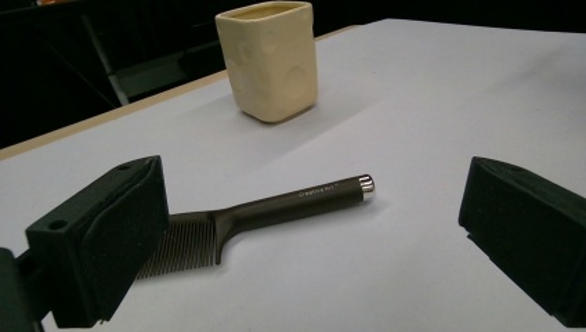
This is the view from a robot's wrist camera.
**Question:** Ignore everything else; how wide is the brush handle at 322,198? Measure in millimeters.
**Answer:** 17mm

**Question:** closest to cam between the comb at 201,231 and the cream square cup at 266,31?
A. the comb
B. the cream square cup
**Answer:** A

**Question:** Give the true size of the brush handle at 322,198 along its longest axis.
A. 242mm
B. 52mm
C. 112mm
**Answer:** C

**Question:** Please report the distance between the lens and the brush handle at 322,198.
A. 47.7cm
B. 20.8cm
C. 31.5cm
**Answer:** B

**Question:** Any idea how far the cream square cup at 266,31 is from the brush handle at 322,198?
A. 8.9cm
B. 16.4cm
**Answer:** B

